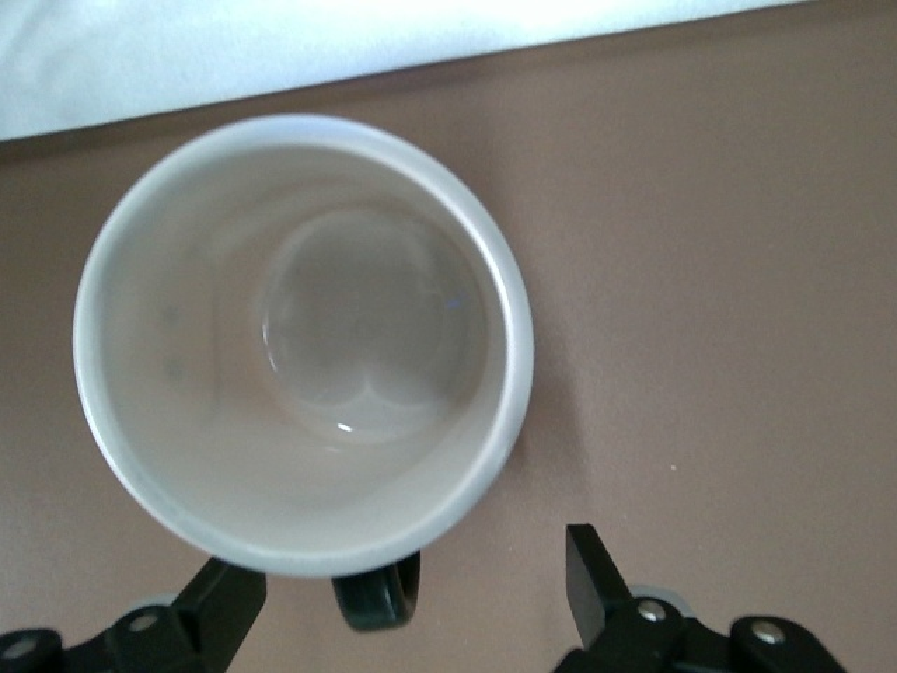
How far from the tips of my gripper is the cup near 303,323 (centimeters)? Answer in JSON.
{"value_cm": 8.4}
